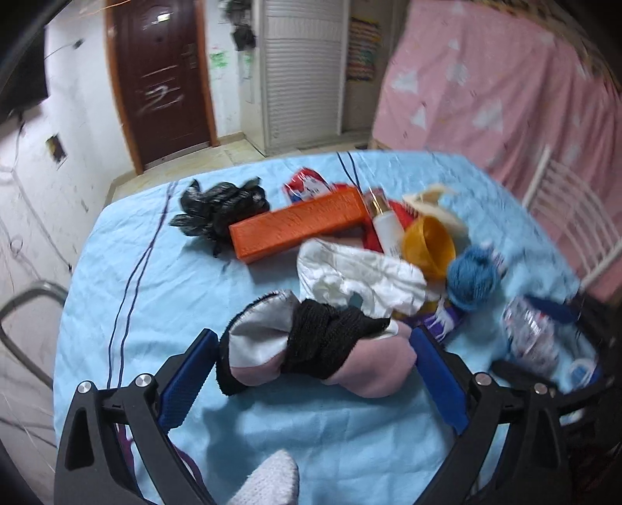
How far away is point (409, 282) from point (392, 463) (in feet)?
0.338

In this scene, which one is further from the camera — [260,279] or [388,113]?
[388,113]

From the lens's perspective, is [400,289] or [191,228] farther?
[191,228]

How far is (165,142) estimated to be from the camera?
5.784ft

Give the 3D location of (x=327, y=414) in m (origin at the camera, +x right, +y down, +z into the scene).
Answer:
(0.008, 0.073, 0.100)

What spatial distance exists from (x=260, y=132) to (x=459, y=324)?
201.7 cm

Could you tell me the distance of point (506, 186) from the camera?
3.030ft

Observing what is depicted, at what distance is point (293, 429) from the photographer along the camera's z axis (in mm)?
95

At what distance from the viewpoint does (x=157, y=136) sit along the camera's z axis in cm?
167.1

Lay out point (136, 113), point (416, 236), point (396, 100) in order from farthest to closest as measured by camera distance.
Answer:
point (136, 113), point (396, 100), point (416, 236)

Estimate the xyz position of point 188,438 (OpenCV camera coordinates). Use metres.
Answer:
(-0.064, 0.090, 0.087)

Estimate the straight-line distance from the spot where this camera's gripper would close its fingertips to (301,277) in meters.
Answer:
0.032

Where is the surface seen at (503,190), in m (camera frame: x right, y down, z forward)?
(0.304, -0.118, 0.276)

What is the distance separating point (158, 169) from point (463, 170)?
2391 mm

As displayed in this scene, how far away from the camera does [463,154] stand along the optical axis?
1.071 meters

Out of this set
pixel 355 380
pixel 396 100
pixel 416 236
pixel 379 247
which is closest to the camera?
pixel 355 380

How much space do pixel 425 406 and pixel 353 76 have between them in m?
2.373

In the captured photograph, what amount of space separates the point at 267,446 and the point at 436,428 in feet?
0.294

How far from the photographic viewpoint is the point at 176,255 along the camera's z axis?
0.557ft

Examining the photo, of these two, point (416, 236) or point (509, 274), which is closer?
point (416, 236)

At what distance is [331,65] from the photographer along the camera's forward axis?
4.760 feet

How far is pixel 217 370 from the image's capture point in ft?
0.330

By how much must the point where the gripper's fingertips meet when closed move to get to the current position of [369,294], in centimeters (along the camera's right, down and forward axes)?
(3.4, -1.7, 0.7)

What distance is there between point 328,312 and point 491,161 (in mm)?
1395

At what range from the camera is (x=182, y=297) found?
146mm

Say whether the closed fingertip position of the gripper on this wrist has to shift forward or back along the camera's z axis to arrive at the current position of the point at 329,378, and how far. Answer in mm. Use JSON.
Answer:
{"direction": "back", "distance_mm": 34}

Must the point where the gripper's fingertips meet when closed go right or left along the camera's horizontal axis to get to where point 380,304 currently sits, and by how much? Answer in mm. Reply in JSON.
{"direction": "right", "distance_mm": 40}
